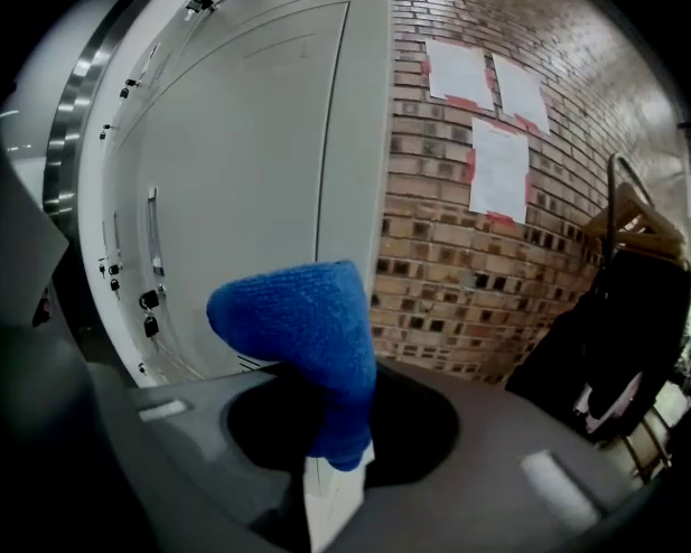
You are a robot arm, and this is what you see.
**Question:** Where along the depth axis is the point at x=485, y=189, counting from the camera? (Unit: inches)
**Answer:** about 14.1 in

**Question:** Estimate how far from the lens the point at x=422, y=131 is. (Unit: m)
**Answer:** about 0.346 m

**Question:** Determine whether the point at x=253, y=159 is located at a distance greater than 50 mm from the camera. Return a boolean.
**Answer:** true

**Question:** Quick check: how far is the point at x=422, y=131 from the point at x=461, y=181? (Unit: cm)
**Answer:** about 17.4 cm

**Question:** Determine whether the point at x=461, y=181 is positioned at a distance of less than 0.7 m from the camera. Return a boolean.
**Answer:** true

